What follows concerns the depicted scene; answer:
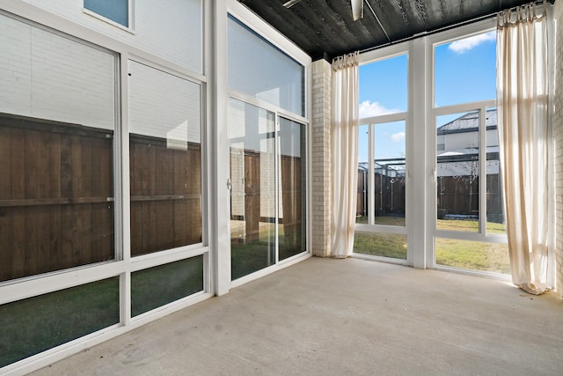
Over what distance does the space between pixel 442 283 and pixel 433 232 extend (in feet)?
2.53

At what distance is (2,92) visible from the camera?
169 centimetres

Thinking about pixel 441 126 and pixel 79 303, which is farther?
pixel 441 126

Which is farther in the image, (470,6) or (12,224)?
(470,6)

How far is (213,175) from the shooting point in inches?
116

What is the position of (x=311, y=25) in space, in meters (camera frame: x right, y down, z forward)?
(0.40, -2.15, 3.79)

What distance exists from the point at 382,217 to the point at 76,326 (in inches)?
149

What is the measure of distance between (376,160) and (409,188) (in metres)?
0.63

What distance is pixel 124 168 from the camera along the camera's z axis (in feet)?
7.34

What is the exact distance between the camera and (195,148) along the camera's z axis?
284 centimetres

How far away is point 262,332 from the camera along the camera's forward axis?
221 cm

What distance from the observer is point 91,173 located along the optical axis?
2090 mm

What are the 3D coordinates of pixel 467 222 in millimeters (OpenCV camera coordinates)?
(2391, 441, 3676)

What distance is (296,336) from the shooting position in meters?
2.15

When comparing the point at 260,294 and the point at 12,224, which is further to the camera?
the point at 260,294

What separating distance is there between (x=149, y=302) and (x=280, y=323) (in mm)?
1141

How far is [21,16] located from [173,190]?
1516 mm

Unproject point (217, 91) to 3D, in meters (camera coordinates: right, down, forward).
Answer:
(-0.65, -0.99, 2.93)

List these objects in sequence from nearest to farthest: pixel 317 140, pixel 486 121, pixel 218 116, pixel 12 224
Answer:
1. pixel 12 224
2. pixel 218 116
3. pixel 486 121
4. pixel 317 140

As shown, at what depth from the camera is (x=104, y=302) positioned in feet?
7.18

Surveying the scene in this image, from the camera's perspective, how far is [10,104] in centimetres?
171

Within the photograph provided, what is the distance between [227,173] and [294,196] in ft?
5.07

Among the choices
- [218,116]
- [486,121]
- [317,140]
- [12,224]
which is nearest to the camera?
[12,224]
